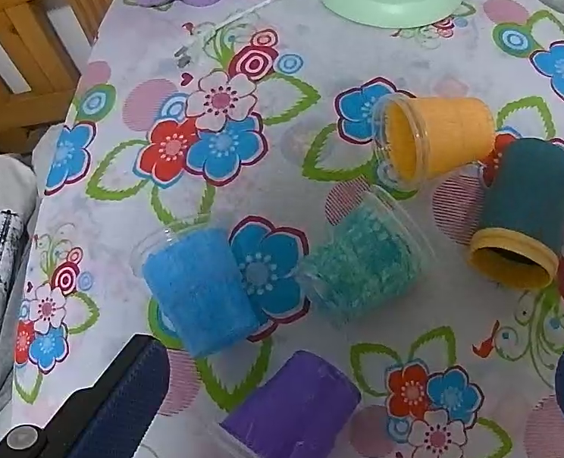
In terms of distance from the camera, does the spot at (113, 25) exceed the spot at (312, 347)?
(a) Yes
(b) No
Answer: a
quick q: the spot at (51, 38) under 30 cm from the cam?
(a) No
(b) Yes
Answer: a
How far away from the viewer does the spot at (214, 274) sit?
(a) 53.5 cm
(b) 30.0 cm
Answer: b
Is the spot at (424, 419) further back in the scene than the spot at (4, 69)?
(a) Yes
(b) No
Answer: b
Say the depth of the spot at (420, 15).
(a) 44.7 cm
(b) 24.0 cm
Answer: a
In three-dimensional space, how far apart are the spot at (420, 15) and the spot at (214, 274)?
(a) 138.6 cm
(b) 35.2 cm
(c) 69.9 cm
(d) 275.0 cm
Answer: b
